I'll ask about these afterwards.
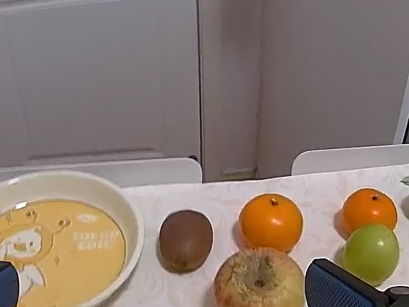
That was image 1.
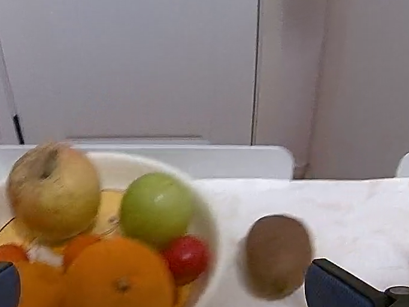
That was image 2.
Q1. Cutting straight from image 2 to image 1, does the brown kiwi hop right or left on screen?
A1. Left.

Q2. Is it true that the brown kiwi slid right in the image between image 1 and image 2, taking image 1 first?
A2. Yes.

